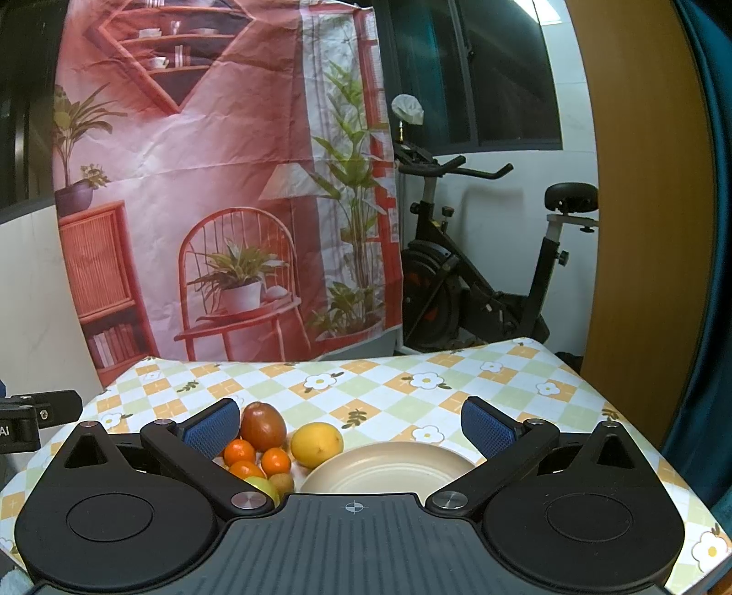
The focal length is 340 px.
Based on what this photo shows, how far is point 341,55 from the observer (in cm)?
105.6

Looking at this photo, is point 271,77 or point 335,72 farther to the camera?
point 335,72

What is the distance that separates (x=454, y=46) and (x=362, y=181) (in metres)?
1.140

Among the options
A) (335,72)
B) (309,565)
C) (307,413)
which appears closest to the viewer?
(309,565)

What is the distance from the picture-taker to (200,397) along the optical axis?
55.6 cm

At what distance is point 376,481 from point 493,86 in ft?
5.806

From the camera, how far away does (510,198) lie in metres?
1.345

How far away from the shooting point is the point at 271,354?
3.887 feet

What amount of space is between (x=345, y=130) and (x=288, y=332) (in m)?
0.796

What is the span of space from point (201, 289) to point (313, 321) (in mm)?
448

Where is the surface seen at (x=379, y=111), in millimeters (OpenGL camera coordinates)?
(117, 867, -1228)

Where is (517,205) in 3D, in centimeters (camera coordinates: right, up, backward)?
(74.0, 50.9, -133.2)

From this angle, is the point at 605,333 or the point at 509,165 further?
the point at 509,165

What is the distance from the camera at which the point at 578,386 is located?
45.7 centimetres

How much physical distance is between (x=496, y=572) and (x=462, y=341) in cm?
160.7

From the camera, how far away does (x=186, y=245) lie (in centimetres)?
92.0

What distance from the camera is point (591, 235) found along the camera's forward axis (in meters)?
1.105

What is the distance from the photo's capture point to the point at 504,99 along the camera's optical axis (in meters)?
1.272

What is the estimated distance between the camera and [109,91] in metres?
0.624

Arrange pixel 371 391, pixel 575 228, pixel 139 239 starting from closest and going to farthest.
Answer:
pixel 371 391 → pixel 139 239 → pixel 575 228

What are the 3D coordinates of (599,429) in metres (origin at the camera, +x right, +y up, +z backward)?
(0.069, -0.030, -0.073)

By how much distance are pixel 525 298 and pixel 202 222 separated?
1150mm

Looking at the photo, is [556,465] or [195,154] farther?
[195,154]
